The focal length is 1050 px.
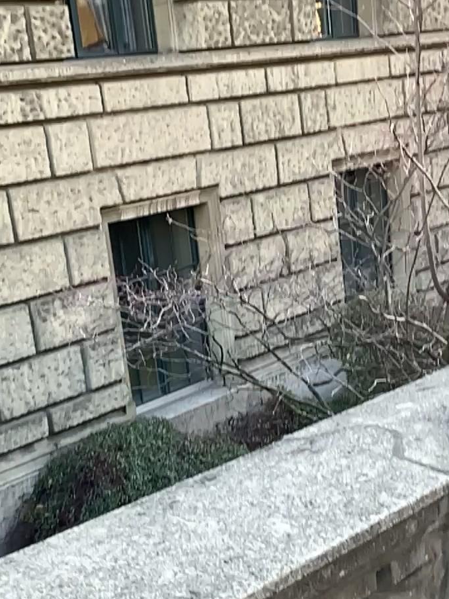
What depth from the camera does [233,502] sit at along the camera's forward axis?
1.44 meters

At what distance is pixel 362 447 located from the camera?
1.62 metres

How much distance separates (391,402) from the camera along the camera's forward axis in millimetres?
1846

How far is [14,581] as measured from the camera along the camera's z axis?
127 centimetres

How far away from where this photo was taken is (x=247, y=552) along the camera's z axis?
51.3 inches

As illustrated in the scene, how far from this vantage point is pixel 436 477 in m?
1.50

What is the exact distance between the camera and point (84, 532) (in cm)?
142

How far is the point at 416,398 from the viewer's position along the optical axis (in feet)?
6.10
